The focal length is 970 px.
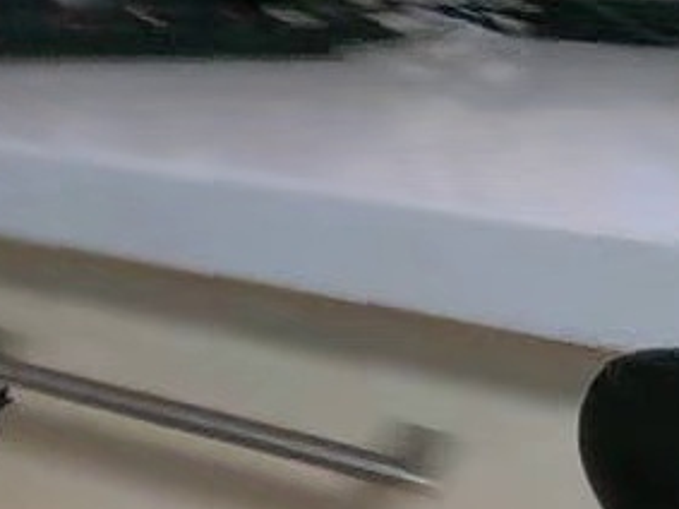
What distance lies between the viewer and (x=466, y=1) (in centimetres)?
75.2

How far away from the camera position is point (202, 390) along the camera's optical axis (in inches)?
13.85

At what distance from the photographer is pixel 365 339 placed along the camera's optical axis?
1.055ft

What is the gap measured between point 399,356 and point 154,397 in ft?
0.300

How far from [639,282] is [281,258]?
0.107 meters

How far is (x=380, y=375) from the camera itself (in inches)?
12.74

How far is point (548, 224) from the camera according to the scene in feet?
0.922

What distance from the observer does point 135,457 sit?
1.226ft

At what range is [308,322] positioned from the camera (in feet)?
1.075

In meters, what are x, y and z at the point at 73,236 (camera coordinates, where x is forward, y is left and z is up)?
(0.338, 0.096, 0.006)

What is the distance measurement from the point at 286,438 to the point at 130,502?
0.330 feet

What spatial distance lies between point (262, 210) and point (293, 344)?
5.1 cm

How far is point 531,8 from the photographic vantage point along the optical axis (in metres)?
0.738

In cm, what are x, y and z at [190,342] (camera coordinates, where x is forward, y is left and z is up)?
(34.8, 5.5, -3.2)

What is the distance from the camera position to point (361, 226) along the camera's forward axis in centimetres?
30.0

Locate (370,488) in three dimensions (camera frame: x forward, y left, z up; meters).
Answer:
(0.337, -0.010, -0.082)
